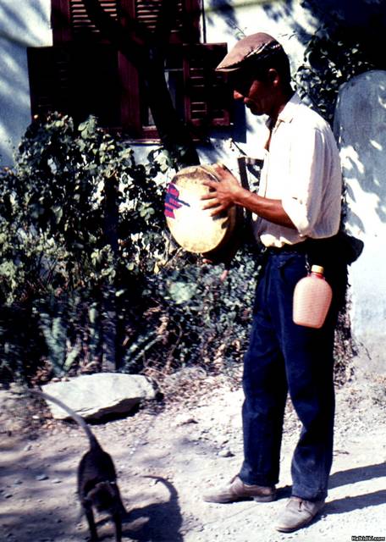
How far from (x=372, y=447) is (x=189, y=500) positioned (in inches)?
49.9

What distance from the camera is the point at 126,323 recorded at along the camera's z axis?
5898 mm

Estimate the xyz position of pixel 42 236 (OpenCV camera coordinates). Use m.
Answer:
(-1.03, -0.23, 5.96)

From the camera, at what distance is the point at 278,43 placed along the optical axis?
3658 mm

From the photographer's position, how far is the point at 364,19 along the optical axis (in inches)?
268

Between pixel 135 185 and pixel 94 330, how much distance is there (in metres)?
1.03

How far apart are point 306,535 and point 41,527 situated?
119 cm

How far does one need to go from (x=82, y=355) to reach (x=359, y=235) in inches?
79.5

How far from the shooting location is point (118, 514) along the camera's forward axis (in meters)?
3.66

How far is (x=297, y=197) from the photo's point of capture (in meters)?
3.50

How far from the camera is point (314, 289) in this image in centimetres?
359

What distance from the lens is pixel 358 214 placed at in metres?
5.79

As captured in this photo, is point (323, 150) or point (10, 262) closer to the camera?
point (323, 150)

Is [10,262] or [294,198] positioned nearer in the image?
[294,198]

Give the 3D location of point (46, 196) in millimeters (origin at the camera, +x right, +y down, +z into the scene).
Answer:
(-961, -493, 5727)

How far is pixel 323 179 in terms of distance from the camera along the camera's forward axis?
11.7ft

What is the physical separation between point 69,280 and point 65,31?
306 centimetres

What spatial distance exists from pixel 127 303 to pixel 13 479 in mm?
1708

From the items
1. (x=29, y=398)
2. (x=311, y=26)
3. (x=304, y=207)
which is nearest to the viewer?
(x=304, y=207)

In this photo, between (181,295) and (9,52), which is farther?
(9,52)

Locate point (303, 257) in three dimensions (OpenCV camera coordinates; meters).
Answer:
(0.47, -0.06, 3.70)

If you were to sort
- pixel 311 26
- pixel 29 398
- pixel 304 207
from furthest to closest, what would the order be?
pixel 311 26 > pixel 29 398 > pixel 304 207

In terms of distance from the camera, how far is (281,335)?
3.79m
